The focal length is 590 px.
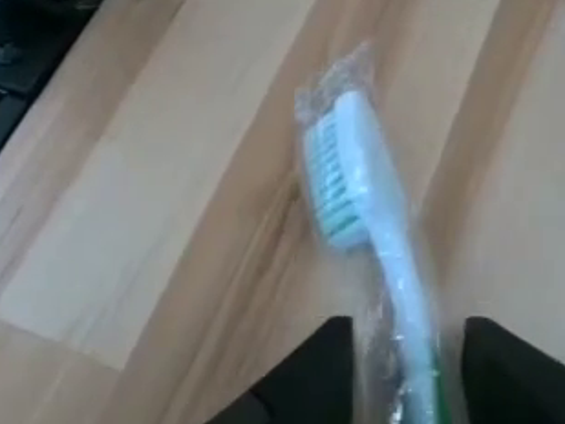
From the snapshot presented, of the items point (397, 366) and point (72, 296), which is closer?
point (397, 366)

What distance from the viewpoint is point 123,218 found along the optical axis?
0.13m

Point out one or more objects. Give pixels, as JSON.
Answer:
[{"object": "clear wrapper", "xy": [353, 183]}]

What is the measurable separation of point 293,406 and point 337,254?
0.177 feet

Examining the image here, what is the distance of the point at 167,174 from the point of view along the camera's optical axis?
0.449ft

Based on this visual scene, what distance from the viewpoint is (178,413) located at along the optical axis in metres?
0.11

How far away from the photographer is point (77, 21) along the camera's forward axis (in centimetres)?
15.9

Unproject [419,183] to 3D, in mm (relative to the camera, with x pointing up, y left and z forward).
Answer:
(6, -29, 123)

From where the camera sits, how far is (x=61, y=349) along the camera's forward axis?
0.410ft

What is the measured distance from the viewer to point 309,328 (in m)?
0.12

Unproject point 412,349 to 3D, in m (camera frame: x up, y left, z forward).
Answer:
(-0.025, -0.024, 0.106)

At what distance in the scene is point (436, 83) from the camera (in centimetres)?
13.1

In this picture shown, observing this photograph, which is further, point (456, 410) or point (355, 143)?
point (355, 143)

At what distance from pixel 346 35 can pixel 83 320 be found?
0.09 meters

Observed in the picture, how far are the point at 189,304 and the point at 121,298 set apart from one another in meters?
0.01

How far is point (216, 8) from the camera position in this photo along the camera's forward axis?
0.504ft

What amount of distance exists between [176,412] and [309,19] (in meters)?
0.10
